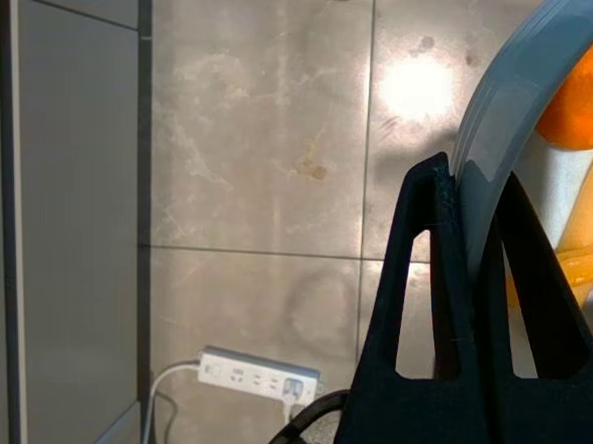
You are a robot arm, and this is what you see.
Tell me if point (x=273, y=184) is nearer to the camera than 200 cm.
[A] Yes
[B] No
[A] Yes

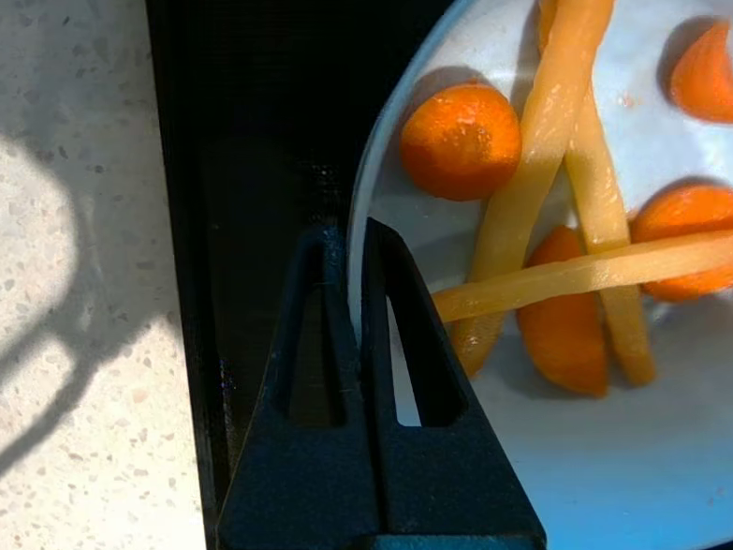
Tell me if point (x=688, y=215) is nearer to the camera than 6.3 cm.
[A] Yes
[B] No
[B] No

